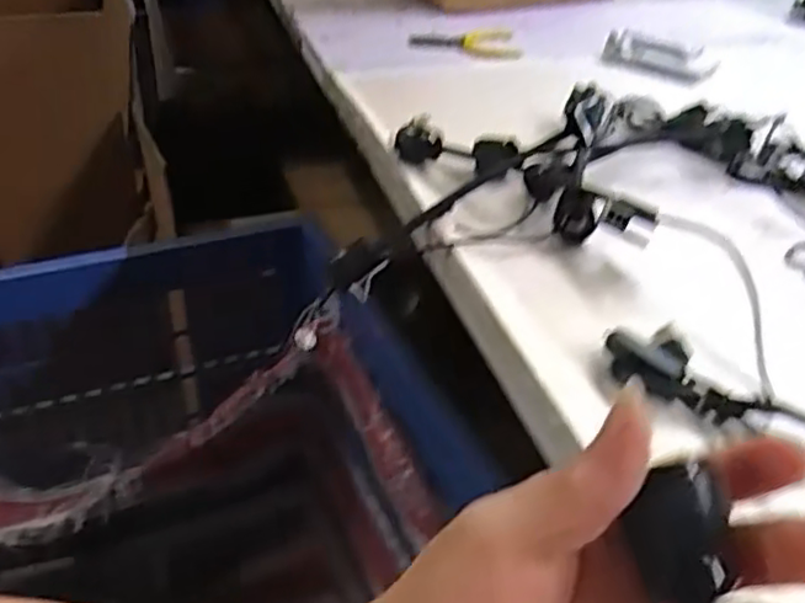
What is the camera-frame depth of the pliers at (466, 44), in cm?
87.2
